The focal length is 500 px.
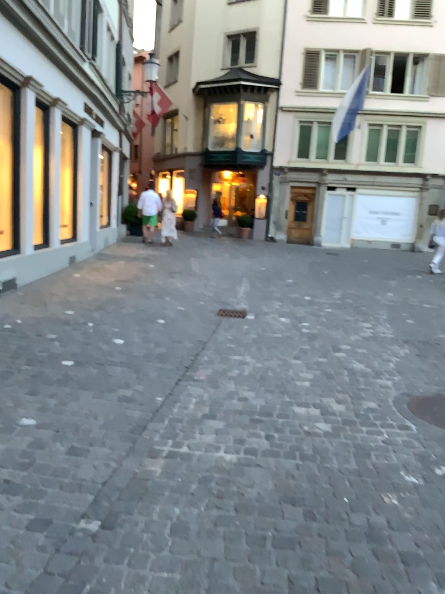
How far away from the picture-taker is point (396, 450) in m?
2.75

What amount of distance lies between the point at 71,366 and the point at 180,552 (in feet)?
7.38

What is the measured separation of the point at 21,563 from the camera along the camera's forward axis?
1750mm

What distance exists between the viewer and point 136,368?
392 cm

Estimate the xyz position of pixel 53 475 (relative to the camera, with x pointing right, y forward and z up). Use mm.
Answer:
(-784, 2320, -861)

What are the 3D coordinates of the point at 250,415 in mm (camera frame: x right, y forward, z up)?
(180, 3127, -783)

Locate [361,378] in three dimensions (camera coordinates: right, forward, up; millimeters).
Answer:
(1093, 3891, -684)

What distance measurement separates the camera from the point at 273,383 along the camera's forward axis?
12.2 ft

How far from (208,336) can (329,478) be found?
256cm

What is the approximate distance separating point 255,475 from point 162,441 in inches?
23.5

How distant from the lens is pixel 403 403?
11.2 ft

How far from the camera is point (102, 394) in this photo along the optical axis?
3.33 m

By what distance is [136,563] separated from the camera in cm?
178

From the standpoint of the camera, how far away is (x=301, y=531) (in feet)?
6.56

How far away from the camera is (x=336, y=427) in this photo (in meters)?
3.01

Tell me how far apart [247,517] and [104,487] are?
67cm

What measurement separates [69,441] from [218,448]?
2.60 feet
